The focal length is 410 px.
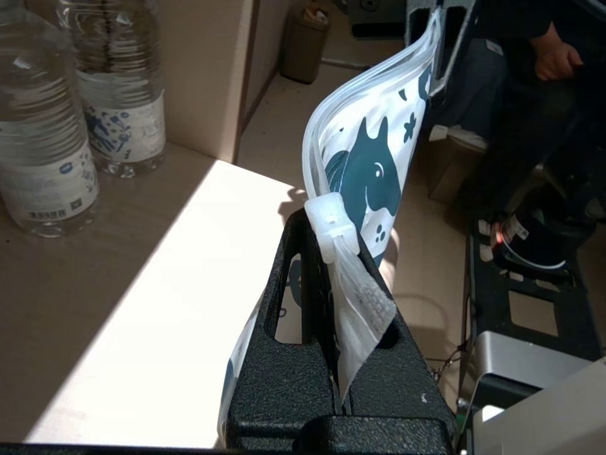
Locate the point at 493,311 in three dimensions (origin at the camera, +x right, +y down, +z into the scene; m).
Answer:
(0.231, 0.103, 0.505)

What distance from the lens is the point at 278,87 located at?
6.948 feet

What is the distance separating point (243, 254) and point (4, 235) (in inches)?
7.62

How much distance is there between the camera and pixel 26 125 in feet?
0.791

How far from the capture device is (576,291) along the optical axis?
55.1 centimetres

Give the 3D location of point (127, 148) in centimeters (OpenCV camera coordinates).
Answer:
(-15.4, -6.9, 35.2)

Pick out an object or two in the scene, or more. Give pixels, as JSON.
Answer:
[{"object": "white slider", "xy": [329, 224]}]

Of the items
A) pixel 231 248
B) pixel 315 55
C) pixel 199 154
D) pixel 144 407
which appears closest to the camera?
pixel 144 407

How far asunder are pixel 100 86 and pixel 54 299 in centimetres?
16.3

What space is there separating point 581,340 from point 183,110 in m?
0.522

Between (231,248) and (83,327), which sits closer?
(83,327)

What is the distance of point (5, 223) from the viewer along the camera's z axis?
0.322 metres

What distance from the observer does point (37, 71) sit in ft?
0.747

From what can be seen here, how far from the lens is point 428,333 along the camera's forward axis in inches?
51.28

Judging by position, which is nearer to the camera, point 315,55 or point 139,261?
point 139,261

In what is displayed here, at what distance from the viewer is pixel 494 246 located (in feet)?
1.853

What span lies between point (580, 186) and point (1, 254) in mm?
565

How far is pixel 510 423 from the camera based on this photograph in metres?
0.364
